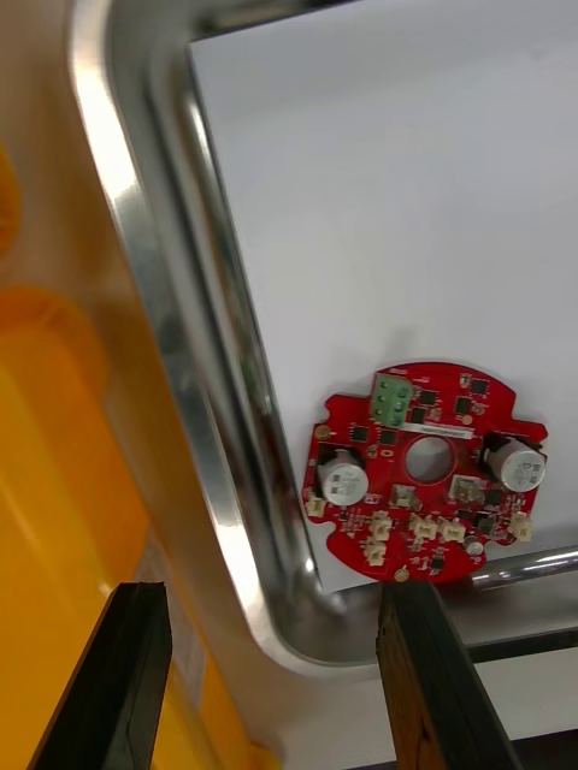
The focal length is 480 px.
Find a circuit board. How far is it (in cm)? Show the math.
Position in the image: (424, 472)
Endpoints: (307, 467), (541, 476)
Apparent size = √((541 − 307)² + (476 − 467)²) = 234 px
Actual size ≈ 8.2 cm
Depth = focal length × actual size / apparent size = 480 × 8.2 / 234 = 16.8 cm
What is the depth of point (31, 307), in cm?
14.6
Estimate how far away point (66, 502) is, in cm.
12.3
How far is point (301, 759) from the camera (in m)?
0.251
